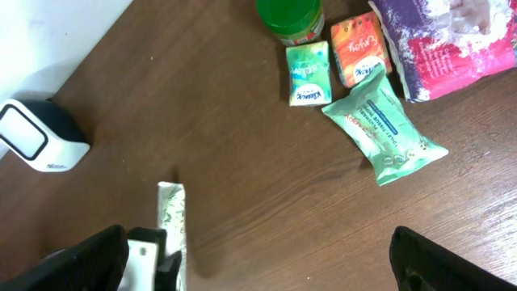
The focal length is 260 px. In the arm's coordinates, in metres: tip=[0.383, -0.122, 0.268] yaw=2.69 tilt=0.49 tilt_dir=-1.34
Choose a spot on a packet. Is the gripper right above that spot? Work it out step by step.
Packet: at (399, 150)
Spot straight below the gripper: (322, 160)
Gap right in the image ~ 0.086 m
Gap up in the image ~ 0.020 m
Image right, in the arm's axes = (cos(yaw), sin(yaw)) = (cos(2.69), sin(2.69)) = (-0.900, 0.436)
Image up, in the arm's axes = (-sin(yaw), cos(yaw)) = (-0.436, -0.900)
Move = gap right * image right + gap up * image up = 0.086 * (-0.900, 0.436) + 0.020 * (-0.436, -0.900) = (-0.086, 0.019) m
Target = tip + move = (0.383, -0.122) + (-0.086, 0.019) = (0.297, -0.103) m
Length of the move = sqrt((-0.086)**2 + 0.019**2) = 0.088 m
Lined up (within 0.02 m)? 0.088 >= 0.02, so no
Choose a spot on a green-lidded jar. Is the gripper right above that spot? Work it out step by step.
Green-lidded jar: at (293, 17)
Spot straight below the gripper: (322, 160)
Gap right in the image ~ -0.025 m
Gap up in the image ~ 0.157 m
Image right, in the arm's axes = (cos(yaw), sin(yaw)) = (cos(2.69), sin(2.69)) = (-0.900, 0.436)
Image up, in the arm's axes = (-sin(yaw), cos(yaw)) = (-0.436, -0.900)
Move = gap right * image right + gap up * image up = -0.025 * (-0.900, 0.436) + 0.157 * (-0.436, -0.900) = (-0.046, -0.152) m
Target = tip + move = (0.383, -0.122) + (-0.046, -0.152) = (0.337, -0.274) m
Length of the move = sqrt((-0.046)**2 + (-0.152)**2) = 0.159 m
Lined up (within 0.02 m)? 0.159 >= 0.02, so no
